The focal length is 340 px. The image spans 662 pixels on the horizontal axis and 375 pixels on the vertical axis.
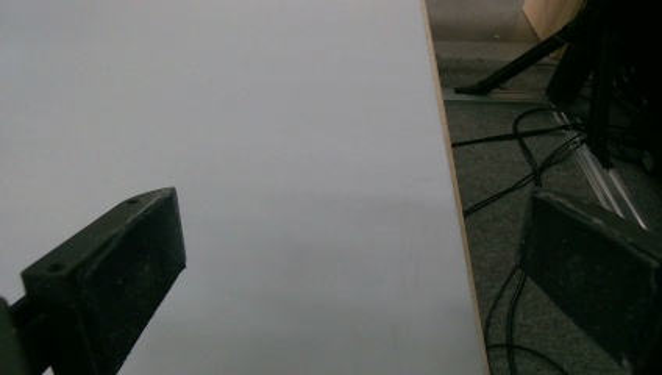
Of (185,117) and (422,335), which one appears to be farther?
(185,117)

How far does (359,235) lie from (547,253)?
7.1 centimetres

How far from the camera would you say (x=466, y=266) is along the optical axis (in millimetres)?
130

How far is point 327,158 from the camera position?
0.17m

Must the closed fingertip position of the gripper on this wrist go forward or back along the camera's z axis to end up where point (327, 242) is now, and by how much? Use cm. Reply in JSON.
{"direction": "forward", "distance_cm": 2.7}

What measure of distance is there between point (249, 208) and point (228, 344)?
2.26 inches

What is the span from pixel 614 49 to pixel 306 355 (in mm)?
1317

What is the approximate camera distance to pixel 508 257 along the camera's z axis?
87.3 centimetres

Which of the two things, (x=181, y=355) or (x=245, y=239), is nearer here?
(x=181, y=355)

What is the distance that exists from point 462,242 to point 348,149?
0.07 meters

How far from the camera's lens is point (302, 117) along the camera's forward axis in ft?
0.63

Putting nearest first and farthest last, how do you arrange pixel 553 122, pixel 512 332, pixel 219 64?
pixel 219 64
pixel 512 332
pixel 553 122

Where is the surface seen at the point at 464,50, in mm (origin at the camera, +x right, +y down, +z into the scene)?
(629, -639, 1584)

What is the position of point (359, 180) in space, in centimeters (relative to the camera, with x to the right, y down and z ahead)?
(1.4, -0.3, 15.9)

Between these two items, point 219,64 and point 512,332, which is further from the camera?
point 512,332

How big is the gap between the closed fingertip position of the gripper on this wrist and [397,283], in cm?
3.6

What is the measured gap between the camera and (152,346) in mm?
117

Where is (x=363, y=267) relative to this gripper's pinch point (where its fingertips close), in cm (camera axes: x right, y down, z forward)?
(0.4, 2.5, 1.9)

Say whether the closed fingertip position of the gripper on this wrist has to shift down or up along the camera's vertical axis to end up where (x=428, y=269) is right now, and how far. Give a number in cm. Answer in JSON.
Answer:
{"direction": "down", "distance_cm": 2.5}

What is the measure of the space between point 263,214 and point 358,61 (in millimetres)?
134

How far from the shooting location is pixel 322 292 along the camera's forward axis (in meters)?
0.13

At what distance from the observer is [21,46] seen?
280 millimetres

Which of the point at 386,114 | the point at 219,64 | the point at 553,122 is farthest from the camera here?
the point at 553,122

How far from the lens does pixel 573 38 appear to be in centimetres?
109.4

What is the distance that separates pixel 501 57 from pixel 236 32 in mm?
1591

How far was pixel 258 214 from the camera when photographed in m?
0.15

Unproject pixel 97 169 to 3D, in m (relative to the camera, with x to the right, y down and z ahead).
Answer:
(-0.120, -0.009, 0.173)
